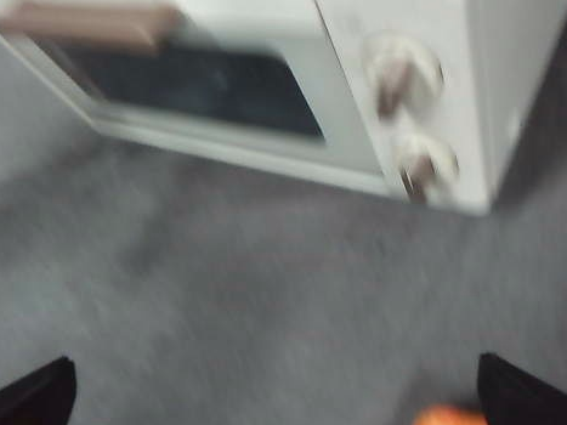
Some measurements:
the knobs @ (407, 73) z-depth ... 9.7 in
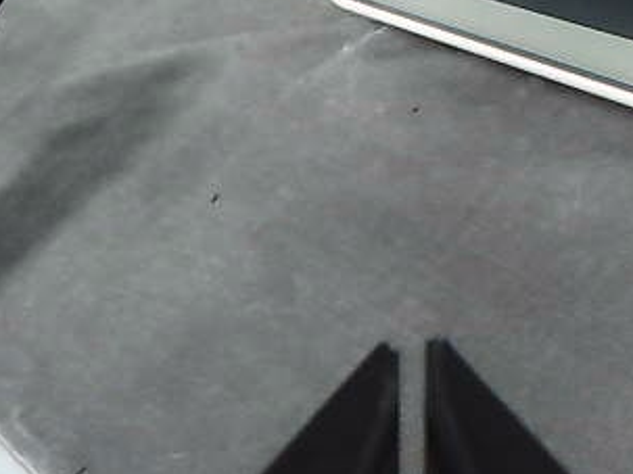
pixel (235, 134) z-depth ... 21.8 in
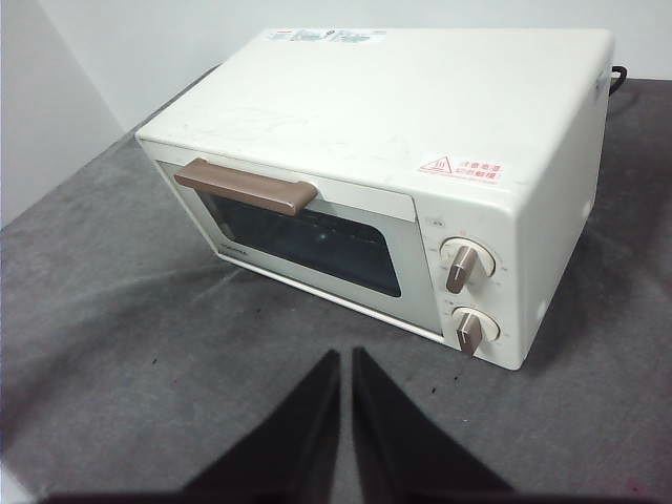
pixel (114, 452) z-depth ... 17.6 in
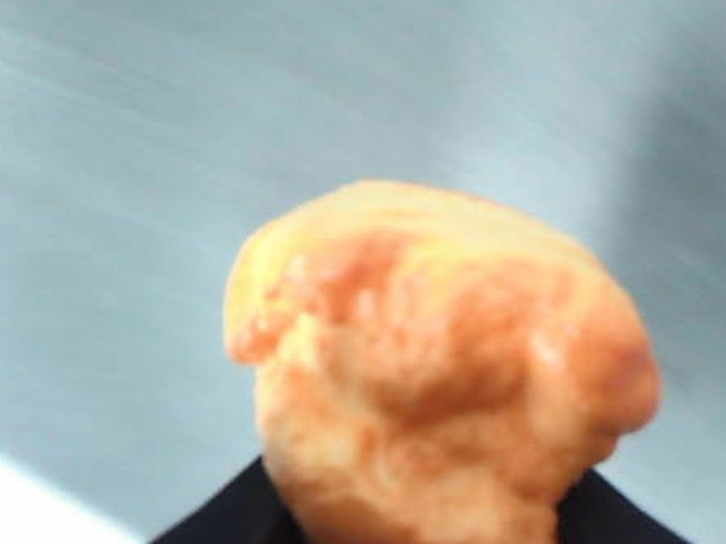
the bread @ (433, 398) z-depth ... 2.9 in
